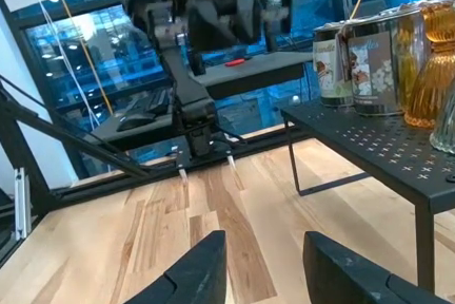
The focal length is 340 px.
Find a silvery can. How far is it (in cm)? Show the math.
Position in the image: (331, 62)
Opposite edges: (324, 25), (338, 106)
Apparent size = √((338 - 324)² + (106 - 25)²) = 82 px
Actual size ≈ 8.8 cm
Distance from the camera = focal length · actual size / apparent size = 340 · 8.8 / 82 = 36.5 cm
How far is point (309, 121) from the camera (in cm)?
37.4
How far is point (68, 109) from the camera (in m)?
3.33
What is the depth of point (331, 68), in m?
0.37
